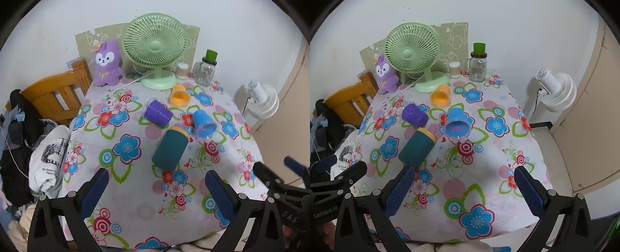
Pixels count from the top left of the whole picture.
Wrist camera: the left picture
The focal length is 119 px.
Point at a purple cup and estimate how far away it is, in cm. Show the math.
Location: (158, 114)
Opposite edges: (146, 106), (169, 121)
Span in pixels = √((169 − 146)² + (121 − 106)²) = 27 px
Physical span ≈ 8.3 cm
Depth = focal length × physical span / span in pixels = 119 × 8.3 / 27 = 36.6 cm
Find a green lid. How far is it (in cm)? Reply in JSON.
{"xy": [211, 55], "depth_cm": 40.2}
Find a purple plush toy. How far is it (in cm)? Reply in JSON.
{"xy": [107, 64], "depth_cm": 42.6}
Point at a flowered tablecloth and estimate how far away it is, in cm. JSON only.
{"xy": [135, 194], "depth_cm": 27.5}
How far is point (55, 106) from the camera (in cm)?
60.3
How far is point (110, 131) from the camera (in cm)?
37.4
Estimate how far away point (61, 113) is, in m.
0.667
